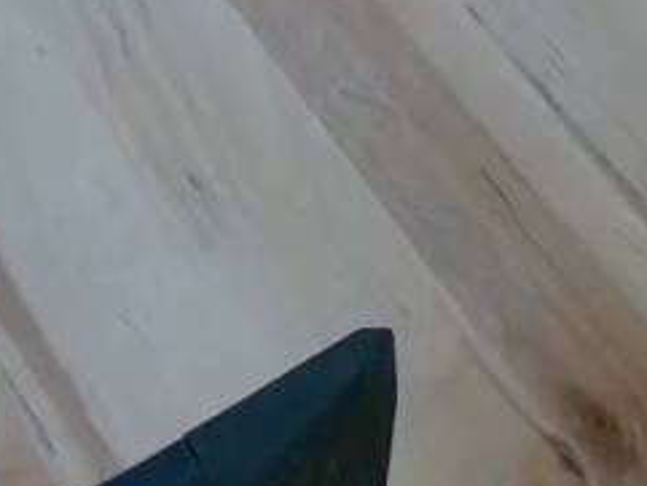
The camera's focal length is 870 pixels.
distance between the spot at pixel (554, 280) and the spot at pixel (154, 275) (millimeters): 93
depth of the spot at pixel (554, 280) (millimeters): 187
camera-to-spot at pixel (154, 275) distance (millimeters): 216
the spot at pixel (148, 165) camera depth (millimeters): 220
measured distance the spot at pixel (436, 299) to the spot at pixel (395, 299) (millimeters): 9
farther from viewpoint the spot at pixel (197, 484) vs the spot at pixel (395, 299): spot at pixel (395, 299)
